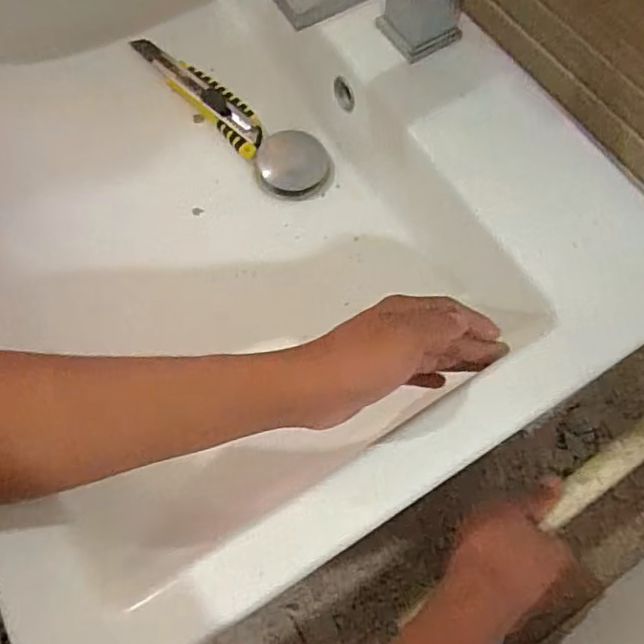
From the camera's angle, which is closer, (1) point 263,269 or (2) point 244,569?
(2) point 244,569

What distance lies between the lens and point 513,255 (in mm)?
410

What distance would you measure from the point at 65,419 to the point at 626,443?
1.242ft

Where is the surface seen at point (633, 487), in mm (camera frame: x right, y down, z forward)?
(249, 130, 503)

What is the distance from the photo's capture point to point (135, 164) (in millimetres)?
523

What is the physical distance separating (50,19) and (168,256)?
26.9cm

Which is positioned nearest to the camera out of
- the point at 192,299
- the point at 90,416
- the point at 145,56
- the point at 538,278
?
the point at 90,416

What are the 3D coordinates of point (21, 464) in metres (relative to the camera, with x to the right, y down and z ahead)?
(-0.150, 0.070, 0.295)

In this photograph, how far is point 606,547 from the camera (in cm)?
48.2

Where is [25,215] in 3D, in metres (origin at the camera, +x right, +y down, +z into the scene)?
(-0.253, -0.091, 0.478)

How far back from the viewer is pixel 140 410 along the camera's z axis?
0.301 metres

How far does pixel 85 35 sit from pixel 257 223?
0.265 meters

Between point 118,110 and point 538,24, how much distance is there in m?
0.402

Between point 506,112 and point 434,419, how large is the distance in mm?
238

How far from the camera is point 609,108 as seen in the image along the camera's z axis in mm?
513

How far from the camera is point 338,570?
1.522 feet

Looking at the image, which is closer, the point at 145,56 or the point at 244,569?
the point at 244,569

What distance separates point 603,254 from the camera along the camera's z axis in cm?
39.5

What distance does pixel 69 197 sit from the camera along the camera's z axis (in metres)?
0.500

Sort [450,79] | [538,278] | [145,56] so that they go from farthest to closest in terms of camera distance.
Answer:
[145,56]
[450,79]
[538,278]

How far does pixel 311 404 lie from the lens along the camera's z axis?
12.26 inches

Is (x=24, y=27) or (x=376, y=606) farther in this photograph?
(x=24, y=27)

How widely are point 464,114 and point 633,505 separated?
33.7 centimetres
